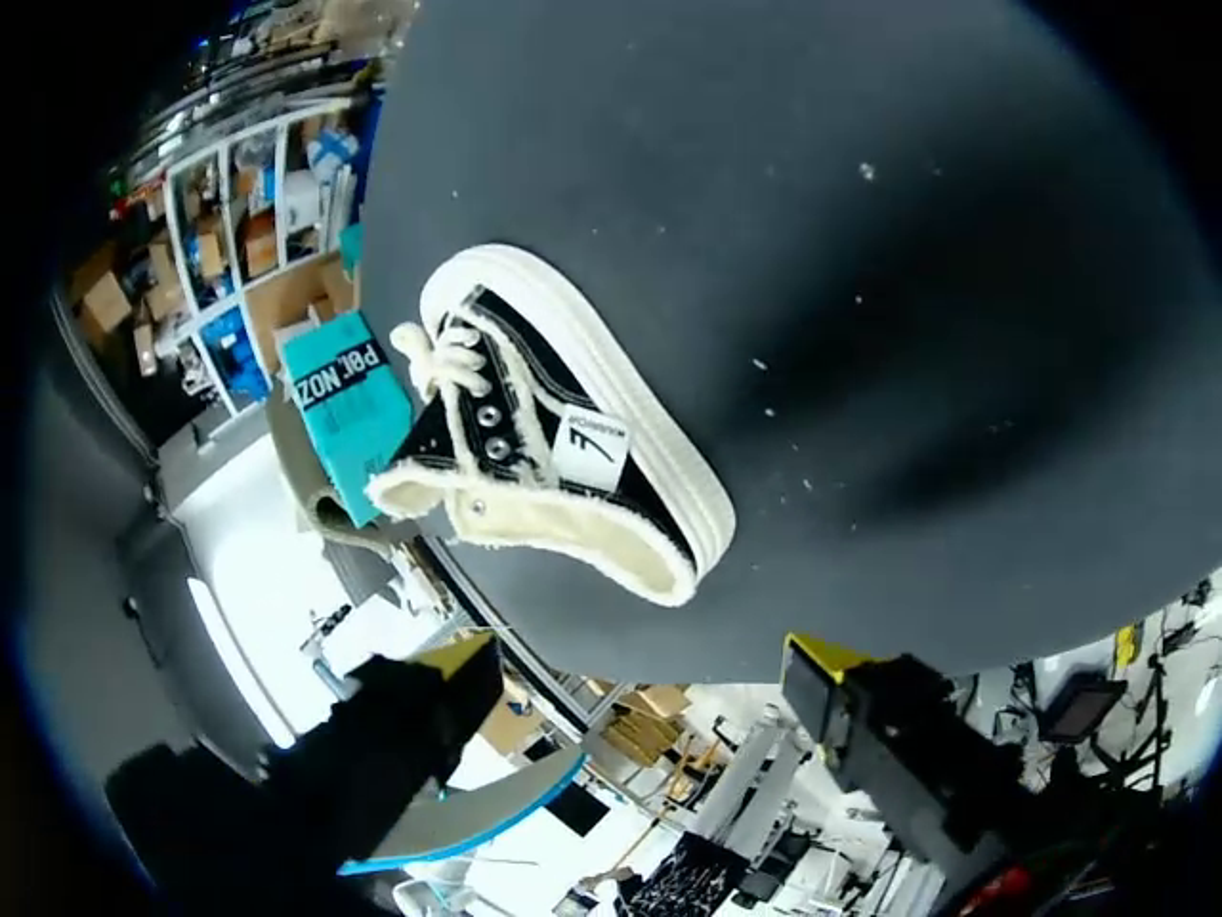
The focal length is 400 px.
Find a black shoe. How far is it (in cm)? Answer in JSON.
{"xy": [556, 461], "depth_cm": 18.2}
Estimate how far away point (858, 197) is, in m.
0.097
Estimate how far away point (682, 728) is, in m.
2.609
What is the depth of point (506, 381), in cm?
18.7
